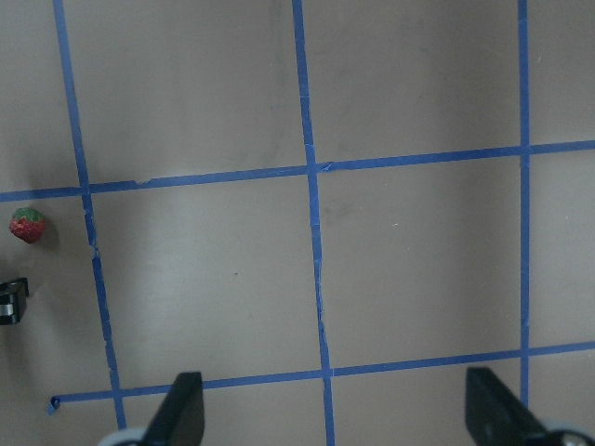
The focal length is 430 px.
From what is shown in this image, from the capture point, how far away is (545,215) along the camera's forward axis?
19.15 inches

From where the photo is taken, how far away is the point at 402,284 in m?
0.494

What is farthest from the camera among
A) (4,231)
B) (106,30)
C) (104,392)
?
(104,392)

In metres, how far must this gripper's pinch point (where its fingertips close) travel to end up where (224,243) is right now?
0.332

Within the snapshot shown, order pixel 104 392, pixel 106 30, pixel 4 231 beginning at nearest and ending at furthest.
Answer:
pixel 106 30, pixel 4 231, pixel 104 392

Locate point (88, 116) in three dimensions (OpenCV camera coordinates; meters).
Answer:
(-0.218, -0.112, 0.448)

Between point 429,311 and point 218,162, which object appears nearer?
point 218,162

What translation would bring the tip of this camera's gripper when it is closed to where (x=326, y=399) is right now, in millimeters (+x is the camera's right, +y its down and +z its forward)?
(21, 151, 355)

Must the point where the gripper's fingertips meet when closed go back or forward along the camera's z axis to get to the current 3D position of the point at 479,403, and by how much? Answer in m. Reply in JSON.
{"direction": "back", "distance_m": 0.025}

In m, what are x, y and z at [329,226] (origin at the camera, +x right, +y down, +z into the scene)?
(0.034, 0.002, 0.478)

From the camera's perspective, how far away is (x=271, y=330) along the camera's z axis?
49.7cm

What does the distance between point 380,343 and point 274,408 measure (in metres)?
0.149

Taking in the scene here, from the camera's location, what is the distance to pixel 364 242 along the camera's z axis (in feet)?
1.585

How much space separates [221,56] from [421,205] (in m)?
0.266

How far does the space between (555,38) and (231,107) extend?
1.146 feet

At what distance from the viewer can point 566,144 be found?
473 mm

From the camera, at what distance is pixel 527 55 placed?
0.455 m

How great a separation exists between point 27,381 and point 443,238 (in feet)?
1.656

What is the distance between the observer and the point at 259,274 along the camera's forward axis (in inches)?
19.08

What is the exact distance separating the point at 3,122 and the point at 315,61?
33.0 centimetres

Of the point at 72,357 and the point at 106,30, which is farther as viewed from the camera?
the point at 72,357

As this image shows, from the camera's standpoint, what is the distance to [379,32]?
0.445 meters

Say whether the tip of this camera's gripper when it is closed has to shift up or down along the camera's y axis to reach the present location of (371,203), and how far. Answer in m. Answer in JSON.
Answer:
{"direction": "up", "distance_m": 0.080}

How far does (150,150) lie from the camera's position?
1.497ft

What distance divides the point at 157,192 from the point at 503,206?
1.251ft

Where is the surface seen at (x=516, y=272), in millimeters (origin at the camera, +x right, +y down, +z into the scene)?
(251, 56, 497)

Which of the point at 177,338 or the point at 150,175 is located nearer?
the point at 150,175
